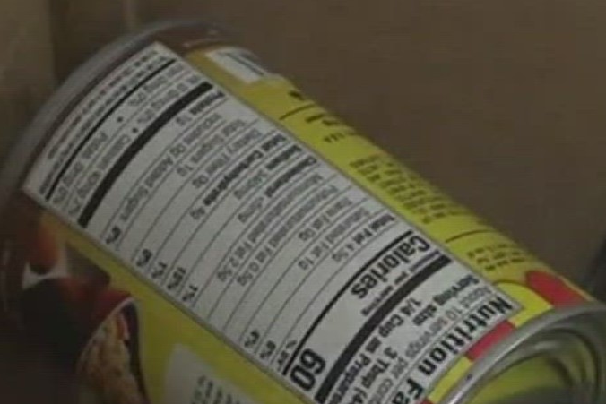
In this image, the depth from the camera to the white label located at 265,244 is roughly 597 mm.
